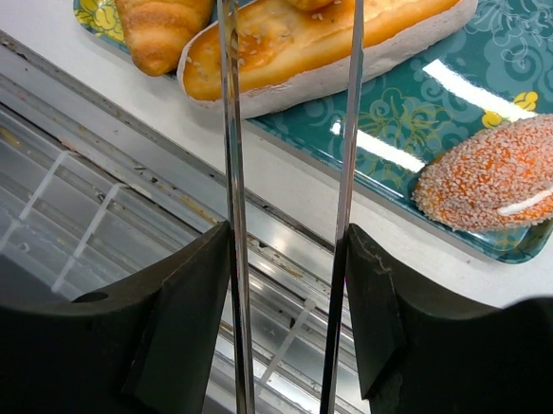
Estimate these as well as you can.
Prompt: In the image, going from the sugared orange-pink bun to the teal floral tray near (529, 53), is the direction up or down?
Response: up

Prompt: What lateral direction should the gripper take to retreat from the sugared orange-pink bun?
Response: left

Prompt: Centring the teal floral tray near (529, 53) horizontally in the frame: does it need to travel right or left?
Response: left

